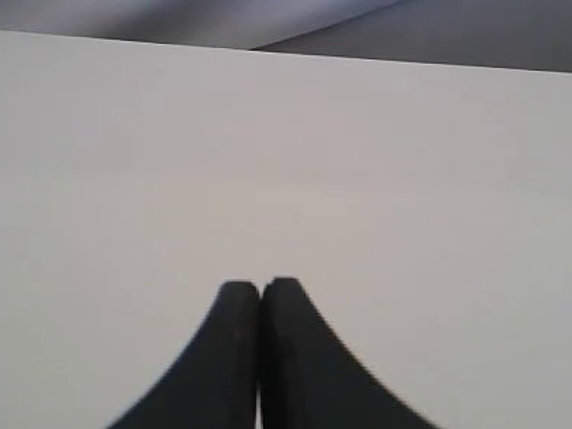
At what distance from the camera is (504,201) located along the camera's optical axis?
1.616 feet

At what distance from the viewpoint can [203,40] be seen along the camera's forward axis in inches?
36.45

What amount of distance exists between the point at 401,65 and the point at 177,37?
0.369 meters

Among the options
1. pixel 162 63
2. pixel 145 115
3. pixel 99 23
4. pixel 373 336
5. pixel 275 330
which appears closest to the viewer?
pixel 275 330

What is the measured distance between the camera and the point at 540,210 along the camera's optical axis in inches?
19.20

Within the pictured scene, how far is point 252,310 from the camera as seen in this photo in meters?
0.103

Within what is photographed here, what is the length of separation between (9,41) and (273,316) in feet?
2.097

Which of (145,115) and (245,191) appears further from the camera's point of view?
(145,115)

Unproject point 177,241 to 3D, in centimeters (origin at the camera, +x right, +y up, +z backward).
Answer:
(-6.7, -1.7, -43.1)

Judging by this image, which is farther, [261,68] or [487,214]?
[261,68]

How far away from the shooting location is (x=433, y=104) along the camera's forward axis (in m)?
0.610

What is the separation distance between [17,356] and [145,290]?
75 millimetres

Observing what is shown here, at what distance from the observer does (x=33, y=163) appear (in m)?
0.489

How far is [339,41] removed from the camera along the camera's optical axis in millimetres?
937

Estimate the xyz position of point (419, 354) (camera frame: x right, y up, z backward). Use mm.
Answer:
(69, -72, -372)

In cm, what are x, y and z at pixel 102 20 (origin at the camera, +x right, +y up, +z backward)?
(-24.3, 25.7, -90.2)

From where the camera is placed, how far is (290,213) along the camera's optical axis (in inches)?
18.24

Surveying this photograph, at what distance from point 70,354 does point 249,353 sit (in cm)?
28.5

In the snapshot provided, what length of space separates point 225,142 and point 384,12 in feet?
1.545

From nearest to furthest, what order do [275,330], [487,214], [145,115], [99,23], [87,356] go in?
[275,330] < [87,356] < [487,214] < [145,115] < [99,23]

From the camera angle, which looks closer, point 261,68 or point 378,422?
point 378,422

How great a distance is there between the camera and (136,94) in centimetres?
58.6

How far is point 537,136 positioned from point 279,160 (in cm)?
21.7
